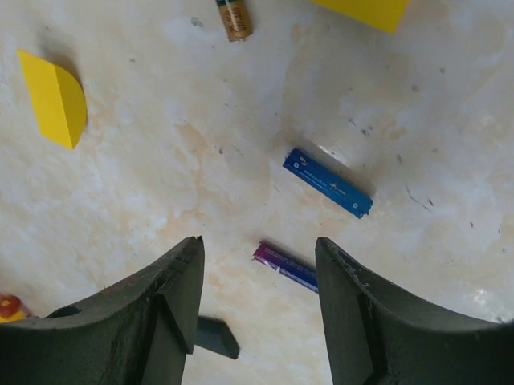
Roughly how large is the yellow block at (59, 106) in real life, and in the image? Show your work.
Actual span ~ 5.1 cm
Endpoints: (47, 61), (71, 148)
Span in the image = sqrt((71 - 47)**2 + (148 - 61)**2) = 90 px
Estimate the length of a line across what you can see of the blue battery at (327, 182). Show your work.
Actual span ~ 4.2 cm
Endpoints: (288, 156), (369, 210)
Span in the image = sqrt((369 - 288)**2 + (210 - 156)**2) = 97 px
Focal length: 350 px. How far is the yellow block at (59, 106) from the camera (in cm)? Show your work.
Distance = focal length * actual span / span in the image = 350 * 5.1 / 90 = 19.8 cm
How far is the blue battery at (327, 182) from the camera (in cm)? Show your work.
Distance = focal length * actual span / span in the image = 350 * 4.2 / 97 = 15.2 cm
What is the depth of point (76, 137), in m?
0.205
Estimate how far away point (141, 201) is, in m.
0.230
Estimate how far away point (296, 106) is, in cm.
14.6
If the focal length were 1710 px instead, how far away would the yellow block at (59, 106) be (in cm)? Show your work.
Distance = focal length * actual span / span in the image = 1710 * 5.1 / 90 = 96.9 cm
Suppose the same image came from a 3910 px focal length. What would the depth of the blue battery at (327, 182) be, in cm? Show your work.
Distance = focal length * actual span / span in the image = 3910 * 4.2 / 97 = 169.3 cm
